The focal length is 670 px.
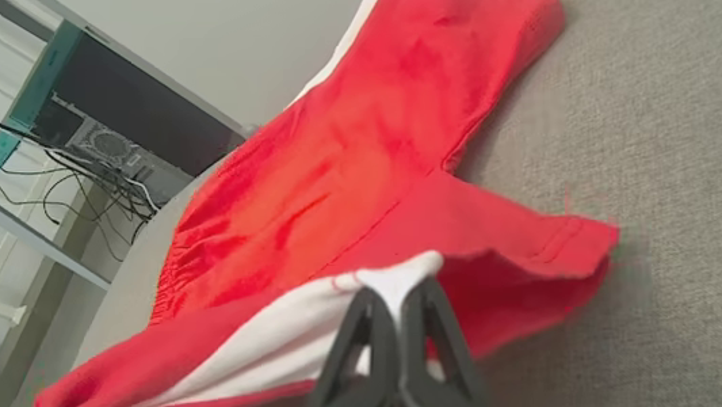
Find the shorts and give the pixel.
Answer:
(339, 175)

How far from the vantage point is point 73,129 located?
1.436 metres

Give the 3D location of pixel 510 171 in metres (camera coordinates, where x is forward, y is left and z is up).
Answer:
(0.318, -0.071, 0.015)

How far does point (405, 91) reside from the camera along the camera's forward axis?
0.398 metres

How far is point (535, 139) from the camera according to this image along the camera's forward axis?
31.6 cm

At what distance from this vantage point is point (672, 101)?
25.8 centimetres

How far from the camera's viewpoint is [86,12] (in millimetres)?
877

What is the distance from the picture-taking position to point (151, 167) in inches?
60.21

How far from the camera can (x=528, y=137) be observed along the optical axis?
321 millimetres

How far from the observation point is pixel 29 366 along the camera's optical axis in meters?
1.942

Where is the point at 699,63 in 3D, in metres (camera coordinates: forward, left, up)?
(0.257, -0.132, 0.055)
